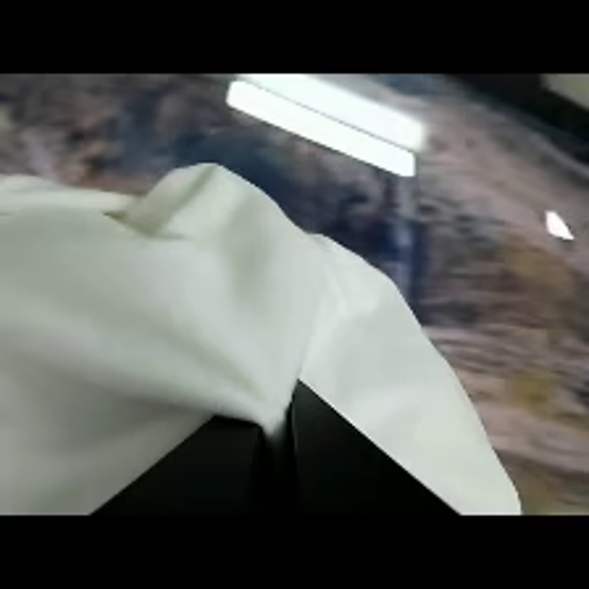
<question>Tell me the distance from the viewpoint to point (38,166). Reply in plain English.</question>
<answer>The estimated depth of point (38,166) from the camera is 42.3 cm.</answer>
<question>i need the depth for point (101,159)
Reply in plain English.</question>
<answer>Point (101,159) lies at roughly 44.2 cm from the camera.</answer>
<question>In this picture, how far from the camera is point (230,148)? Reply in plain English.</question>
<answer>From the viewpoint of this photo, point (230,148) is 48.9 cm away.</answer>
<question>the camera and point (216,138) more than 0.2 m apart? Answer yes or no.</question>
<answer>Yes</answer>
